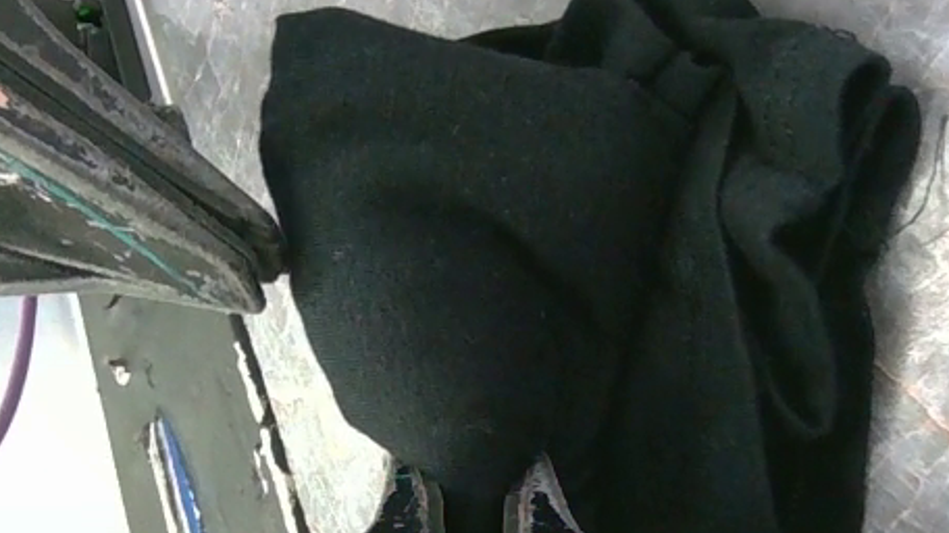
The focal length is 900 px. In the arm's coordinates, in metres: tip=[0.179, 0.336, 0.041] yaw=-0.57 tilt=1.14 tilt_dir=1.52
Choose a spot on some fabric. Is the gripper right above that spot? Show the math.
Fabric: at (585, 192)
Where the gripper would land: (620, 457)
Error right in the picture ~ 0.020 m (measured in the arm's xy plane; from this camera angle, the point appears left of the landing spot)
Error up in the picture ~ 0.043 m
Picture right, in the arm's axes = (cos(yaw), sin(yaw)) = (cos(-0.57), sin(-0.57)) = (0.842, -0.540)
Picture up, in the arm's axes = (-sin(yaw), cos(yaw)) = (0.540, 0.842)
Move = error right * picture right + error up * picture up = 0.020 * (0.842, -0.540) + 0.043 * (0.540, 0.842) = (0.040, 0.025) m
Target = tip + move = (0.179, 0.336) + (0.040, 0.025) = (0.219, 0.361) m
Length of the move = sqrt(0.040**2 + 0.025**2) = 0.047 m
Lined up (within 0.02 m)? 0.047 >= 0.02, so no
